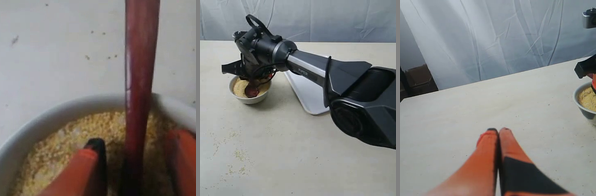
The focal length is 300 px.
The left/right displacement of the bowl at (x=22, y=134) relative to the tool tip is 0.049m to the left.
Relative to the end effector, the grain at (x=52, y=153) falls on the left.
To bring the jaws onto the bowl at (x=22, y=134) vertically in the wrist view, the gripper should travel 0.007m up.
